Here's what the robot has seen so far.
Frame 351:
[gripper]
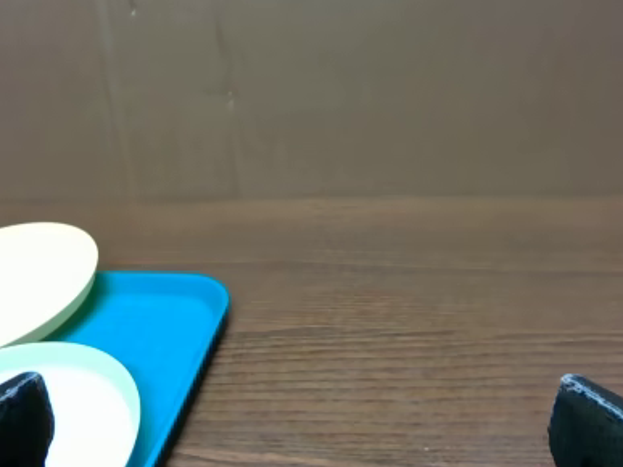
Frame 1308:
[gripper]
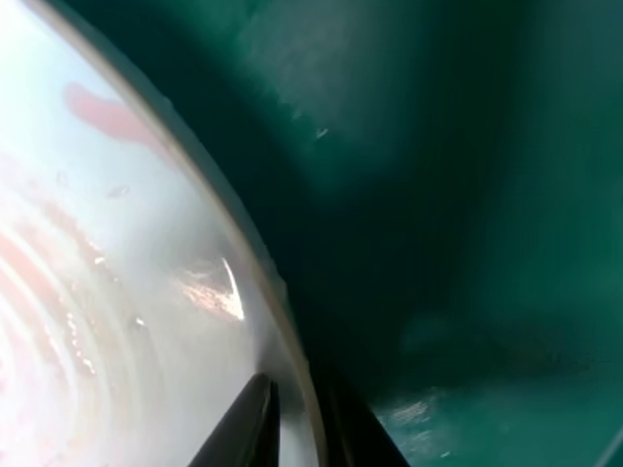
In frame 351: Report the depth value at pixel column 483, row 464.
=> Close to 29.9 cm.
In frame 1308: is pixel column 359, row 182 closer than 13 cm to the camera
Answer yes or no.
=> yes
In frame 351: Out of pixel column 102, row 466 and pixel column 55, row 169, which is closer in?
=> Pixel column 102, row 466, I think.
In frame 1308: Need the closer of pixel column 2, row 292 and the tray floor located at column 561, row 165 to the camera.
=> The tray floor located at column 561, row 165 is nearer.
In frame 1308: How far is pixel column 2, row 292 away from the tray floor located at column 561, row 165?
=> Close to 10.0 cm.
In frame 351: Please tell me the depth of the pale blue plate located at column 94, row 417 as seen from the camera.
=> 33.3 cm from the camera.
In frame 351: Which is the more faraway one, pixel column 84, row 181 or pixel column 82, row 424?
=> That would be pixel column 84, row 181.
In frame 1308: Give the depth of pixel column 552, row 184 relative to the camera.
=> I'd say 7.5 cm.
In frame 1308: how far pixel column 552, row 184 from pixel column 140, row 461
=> Close to 9.8 cm.
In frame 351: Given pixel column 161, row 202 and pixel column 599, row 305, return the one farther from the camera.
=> That would be pixel column 161, row 202.
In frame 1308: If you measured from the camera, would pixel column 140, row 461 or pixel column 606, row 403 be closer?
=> It looks like pixel column 606, row 403 is nearer.
